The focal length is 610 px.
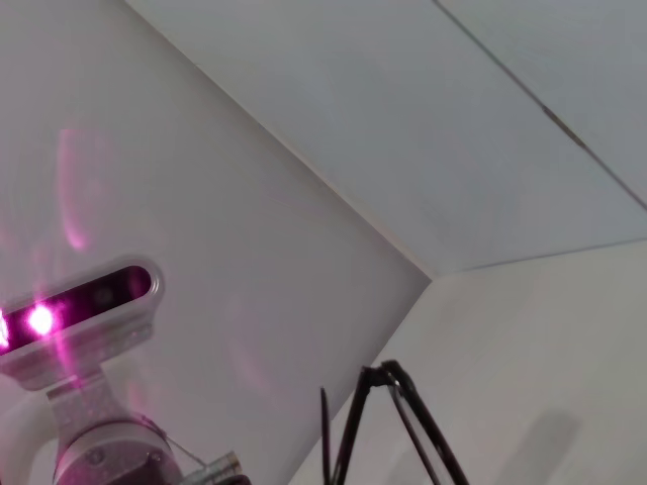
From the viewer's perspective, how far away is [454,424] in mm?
592

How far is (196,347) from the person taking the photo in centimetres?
76.7

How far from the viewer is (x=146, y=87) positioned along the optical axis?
728mm

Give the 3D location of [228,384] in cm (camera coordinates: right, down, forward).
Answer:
(-12.8, 17.8, 77.5)

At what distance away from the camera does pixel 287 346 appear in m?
0.81

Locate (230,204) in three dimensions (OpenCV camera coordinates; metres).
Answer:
(-0.129, -0.051, 0.791)

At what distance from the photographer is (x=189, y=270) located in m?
0.77

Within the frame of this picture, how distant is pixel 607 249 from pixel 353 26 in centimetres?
31.7

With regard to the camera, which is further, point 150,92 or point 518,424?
point 150,92

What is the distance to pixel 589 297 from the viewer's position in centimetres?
56.8

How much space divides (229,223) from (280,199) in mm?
76

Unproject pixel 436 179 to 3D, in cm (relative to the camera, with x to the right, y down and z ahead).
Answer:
(10.9, -6.7, 63.2)

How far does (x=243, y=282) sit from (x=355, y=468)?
0.878ft

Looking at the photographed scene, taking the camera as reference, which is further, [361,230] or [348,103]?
[361,230]

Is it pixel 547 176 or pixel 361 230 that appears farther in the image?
pixel 361 230

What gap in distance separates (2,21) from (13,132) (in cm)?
11.5

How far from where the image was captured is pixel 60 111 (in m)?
0.69

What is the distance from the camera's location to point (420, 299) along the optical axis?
873 millimetres

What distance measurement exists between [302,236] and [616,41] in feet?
1.65

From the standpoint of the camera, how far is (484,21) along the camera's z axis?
43.4cm

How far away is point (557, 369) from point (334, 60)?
0.34 m
